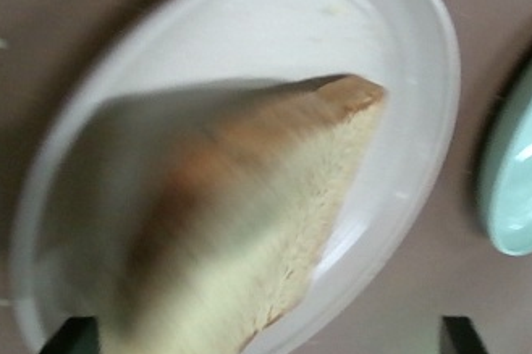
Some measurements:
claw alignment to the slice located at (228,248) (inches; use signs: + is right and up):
[-0.6, 0.5]
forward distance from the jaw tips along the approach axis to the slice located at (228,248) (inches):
1.2
